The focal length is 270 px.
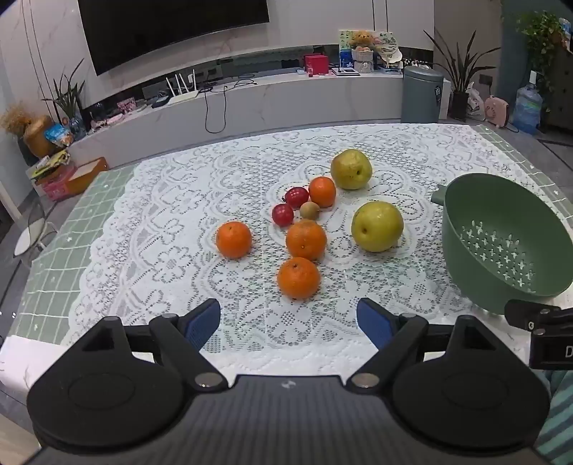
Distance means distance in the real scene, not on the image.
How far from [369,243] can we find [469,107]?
2.08 meters

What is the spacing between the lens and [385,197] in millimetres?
394

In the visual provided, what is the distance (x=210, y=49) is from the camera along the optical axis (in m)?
1.38

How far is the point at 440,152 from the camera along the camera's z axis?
0.48 metres

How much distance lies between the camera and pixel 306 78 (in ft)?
4.61

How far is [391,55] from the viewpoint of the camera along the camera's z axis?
1401 mm

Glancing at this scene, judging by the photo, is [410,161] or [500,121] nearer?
[410,161]

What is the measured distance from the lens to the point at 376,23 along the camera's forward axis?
130.1 centimetres

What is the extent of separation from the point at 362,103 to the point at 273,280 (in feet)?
5.19

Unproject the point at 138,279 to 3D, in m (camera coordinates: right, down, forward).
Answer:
(-0.212, 0.058, 0.333)

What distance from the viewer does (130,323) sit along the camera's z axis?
284 mm

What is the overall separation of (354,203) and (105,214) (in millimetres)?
488

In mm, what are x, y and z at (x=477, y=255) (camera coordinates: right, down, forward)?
(256, 23, 294)

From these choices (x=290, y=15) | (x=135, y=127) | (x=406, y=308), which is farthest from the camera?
(x=135, y=127)

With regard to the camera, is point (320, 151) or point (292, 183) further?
point (320, 151)

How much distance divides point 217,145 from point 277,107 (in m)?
1.08

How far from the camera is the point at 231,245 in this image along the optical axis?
32.3 cm

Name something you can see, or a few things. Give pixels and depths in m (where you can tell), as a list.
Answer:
- white lace tablecloth [172,250]
- long white shelf [250,96]: 1.425 m
- grey bin [423,95]: 1.246 m
